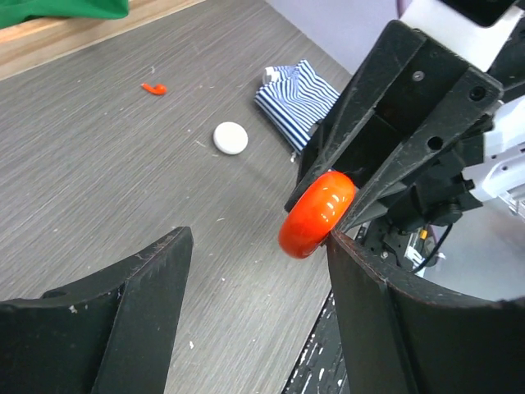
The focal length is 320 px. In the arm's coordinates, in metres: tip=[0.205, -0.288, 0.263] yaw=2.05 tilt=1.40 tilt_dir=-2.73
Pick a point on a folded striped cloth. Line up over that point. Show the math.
Folded striped cloth: pixel (297, 99)
Going straight down, the gripper lands at: (176, 315)
Gap right in the image ≈ 0.150 m
Gap up in the image ≈ 0.355 m
Image right, in the arm's axes = (cos(yaw), sin(yaw)) = (cos(2.05), sin(2.05)) = (-0.461, 0.887)
Image up, in the arm's axes = (-sin(yaw), cos(yaw)) = (-0.887, -0.461)
Move = gap right * image right + gap up * image up = 0.150 * (-0.461, 0.887) + 0.355 * (-0.887, -0.461) = (-0.384, -0.031) m
New position = tip + move = (0.205, -0.288) + (-0.384, -0.031) = (-0.179, -0.319) m
Length of the move = sqrt((-0.384)^2 + (-0.031)^2) = 0.385 m
Lined up already (within 0.02 m)? 0.385 >= 0.02, so no
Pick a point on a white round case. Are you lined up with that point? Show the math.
White round case: pixel (231, 137)
Going straight down, the gripper lands at: (176, 315)
Gap right in the image ≈ 0.042 m
Gap up in the image ≈ 0.243 m
Image right, in the arm's axes = (cos(yaw), sin(yaw)) = (cos(2.05), sin(2.05)) = (-0.461, 0.887)
Image up, in the arm's axes = (-sin(yaw), cos(yaw)) = (-0.887, -0.461)
Move = gap right * image right + gap up * image up = 0.042 * (-0.461, 0.887) + 0.243 * (-0.887, -0.461) = (-0.235, -0.075) m
New position = tip + move = (0.205, -0.288) + (-0.235, -0.075) = (-0.030, -0.363) m
Length of the move = sqrt((-0.235)^2 + (-0.075)^2) = 0.247 m
Lined up (within 0.02 m)? 0.247 >= 0.02, so no
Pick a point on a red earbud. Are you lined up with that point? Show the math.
Red earbud: pixel (157, 89)
Going straight down, the gripper lands at: (176, 315)
Gap right in the image ≈ -0.071 m
Gap up in the image ≈ 0.296 m
Image right, in the arm's axes = (cos(yaw), sin(yaw)) = (cos(2.05), sin(2.05)) = (-0.461, 0.887)
Image up, in the arm's axes = (-sin(yaw), cos(yaw)) = (-0.887, -0.461)
Move = gap right * image right + gap up * image up = -0.071 * (-0.461, 0.887) + 0.296 * (-0.887, -0.461) = (-0.230, -0.199) m
New position = tip + move = (0.205, -0.288) + (-0.230, -0.199) = (-0.025, -0.487) m
Length of the move = sqrt((-0.230)^2 + (-0.199)^2) = 0.304 m
Lined up (within 0.02 m)? 0.304 >= 0.02, so no
